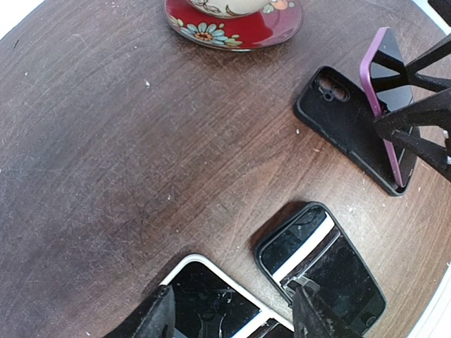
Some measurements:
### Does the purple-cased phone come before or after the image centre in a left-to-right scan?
after

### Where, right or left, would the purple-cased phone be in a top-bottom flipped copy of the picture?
right

